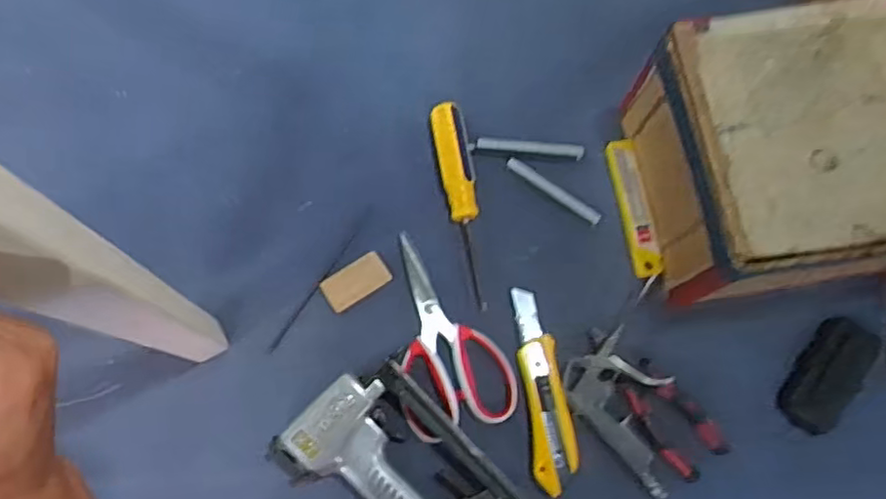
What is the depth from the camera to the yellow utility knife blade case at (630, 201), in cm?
62.0
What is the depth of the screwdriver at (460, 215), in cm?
60.4
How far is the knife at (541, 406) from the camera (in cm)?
57.4
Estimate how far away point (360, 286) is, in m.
0.592
